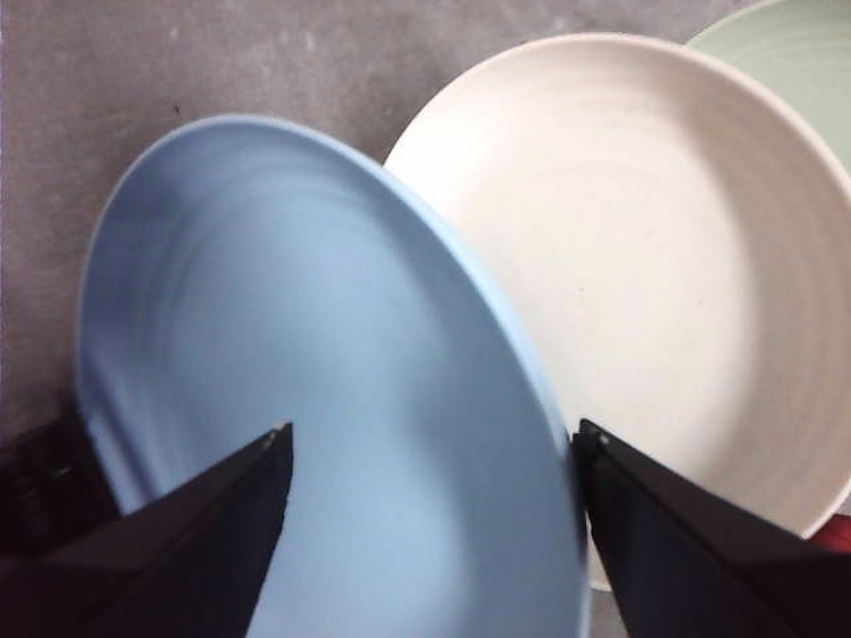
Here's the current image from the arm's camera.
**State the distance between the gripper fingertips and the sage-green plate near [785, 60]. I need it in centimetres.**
about 28.0 cm

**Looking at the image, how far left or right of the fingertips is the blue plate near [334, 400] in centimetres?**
left 3.2 cm

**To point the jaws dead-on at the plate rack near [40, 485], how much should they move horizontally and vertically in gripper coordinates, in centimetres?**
left 15.0 cm / down 6.8 cm

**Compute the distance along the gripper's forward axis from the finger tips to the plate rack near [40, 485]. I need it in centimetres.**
about 7.8 cm

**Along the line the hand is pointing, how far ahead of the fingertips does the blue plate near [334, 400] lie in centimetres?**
about 5.4 cm

